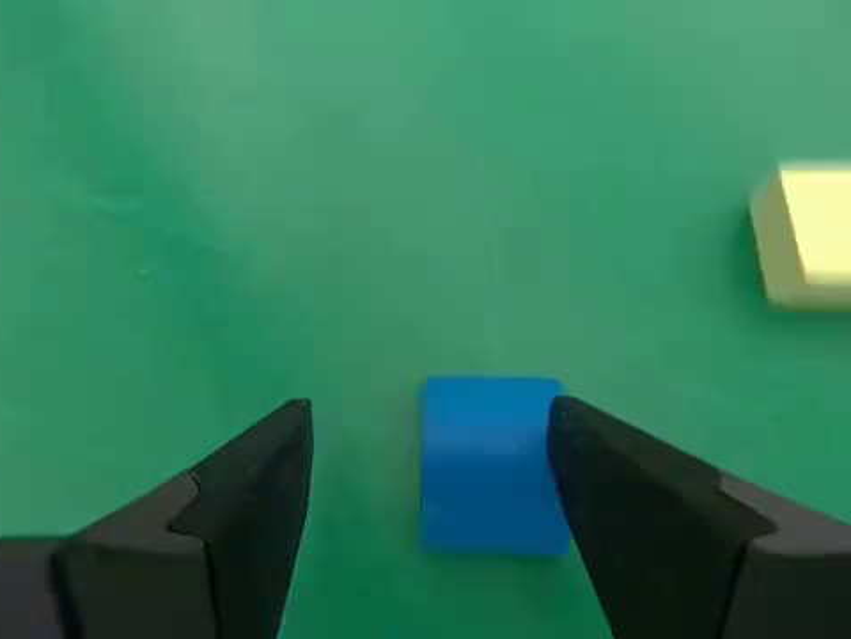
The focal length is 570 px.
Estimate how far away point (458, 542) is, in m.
0.115
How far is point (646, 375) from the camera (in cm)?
13.6
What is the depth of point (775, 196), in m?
0.137
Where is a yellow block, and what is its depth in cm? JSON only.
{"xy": [848, 235], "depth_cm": 12.9}
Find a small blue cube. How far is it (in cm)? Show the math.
Position in the image: (493, 465)
Opposite edges: (495, 377), (495, 552)
Size in the image = 552 - 377 = 175 px
True size ≈ 3.6 cm
Depth = focal length · true size / size in the image = 570 · 3.6 / 175 = 11.7 cm
